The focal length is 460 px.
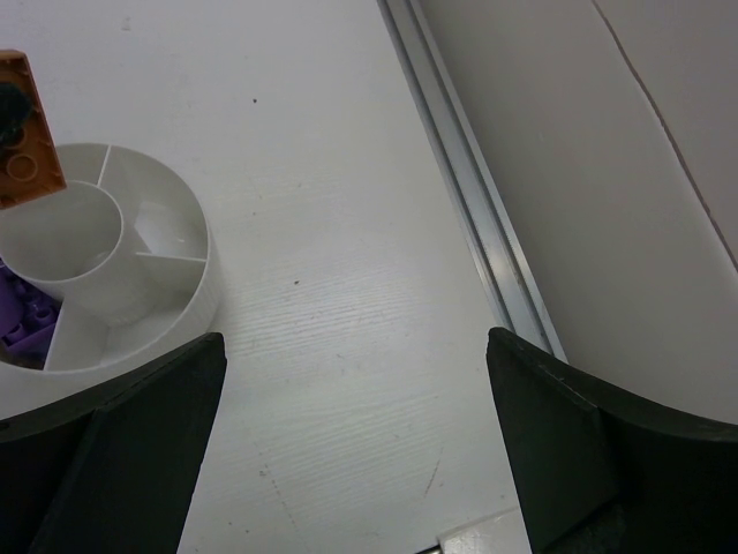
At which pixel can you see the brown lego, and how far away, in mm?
(27,129), 205 mm

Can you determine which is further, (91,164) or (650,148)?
(650,148)

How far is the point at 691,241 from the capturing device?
317 millimetres

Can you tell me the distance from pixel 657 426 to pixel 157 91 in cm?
47.1

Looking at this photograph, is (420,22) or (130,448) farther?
(420,22)

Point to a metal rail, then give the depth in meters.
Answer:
[461, 185], 0.468 meters

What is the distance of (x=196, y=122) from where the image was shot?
0.42 m

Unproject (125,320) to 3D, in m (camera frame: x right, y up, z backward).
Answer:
(-0.170, -0.028, -0.312)

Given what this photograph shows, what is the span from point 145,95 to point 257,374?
279 millimetres

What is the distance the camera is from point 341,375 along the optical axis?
364mm

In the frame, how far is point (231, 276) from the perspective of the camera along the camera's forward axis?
0.37 m

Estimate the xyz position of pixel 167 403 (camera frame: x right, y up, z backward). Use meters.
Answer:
(-0.048, -0.029, -0.107)

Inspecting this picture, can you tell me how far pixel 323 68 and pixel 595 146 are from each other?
0.28 metres

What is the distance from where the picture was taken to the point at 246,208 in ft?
1.30

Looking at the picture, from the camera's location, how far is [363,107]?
0.46 meters

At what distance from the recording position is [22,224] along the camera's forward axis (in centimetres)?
24.9

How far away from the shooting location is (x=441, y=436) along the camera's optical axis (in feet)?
1.19

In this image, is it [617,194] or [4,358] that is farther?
[617,194]

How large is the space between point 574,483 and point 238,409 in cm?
29.7
